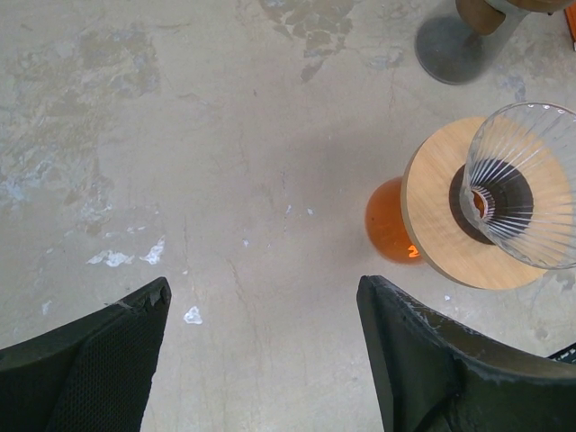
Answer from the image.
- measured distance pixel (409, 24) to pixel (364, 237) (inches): 10
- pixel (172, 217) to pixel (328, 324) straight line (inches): 7
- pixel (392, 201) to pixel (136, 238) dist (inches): 10
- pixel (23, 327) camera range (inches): 14
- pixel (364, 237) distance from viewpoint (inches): 15
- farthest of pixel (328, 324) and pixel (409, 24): pixel (409, 24)
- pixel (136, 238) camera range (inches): 15
